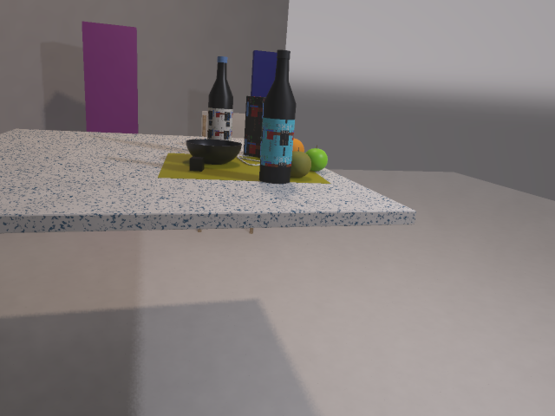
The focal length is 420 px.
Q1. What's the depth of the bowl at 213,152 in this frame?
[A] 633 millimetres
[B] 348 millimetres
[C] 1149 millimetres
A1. [C]

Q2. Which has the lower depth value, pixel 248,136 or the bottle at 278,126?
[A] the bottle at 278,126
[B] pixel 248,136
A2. [A]

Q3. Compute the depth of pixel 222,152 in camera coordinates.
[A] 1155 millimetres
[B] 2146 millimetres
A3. [A]

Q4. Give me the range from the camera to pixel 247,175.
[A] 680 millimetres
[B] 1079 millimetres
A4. [B]

